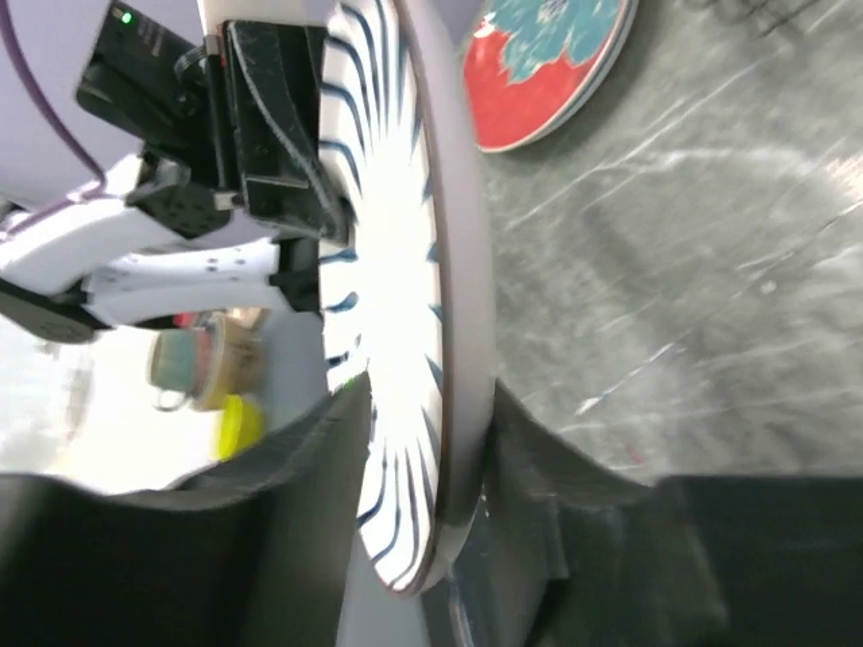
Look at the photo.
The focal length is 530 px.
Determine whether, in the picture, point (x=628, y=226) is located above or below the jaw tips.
Above

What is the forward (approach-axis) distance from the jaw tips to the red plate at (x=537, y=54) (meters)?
Roughly 0.427 meters

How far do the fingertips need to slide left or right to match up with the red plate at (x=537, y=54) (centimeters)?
Right: 9.2 centimeters

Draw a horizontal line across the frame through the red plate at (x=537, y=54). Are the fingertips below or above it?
Below

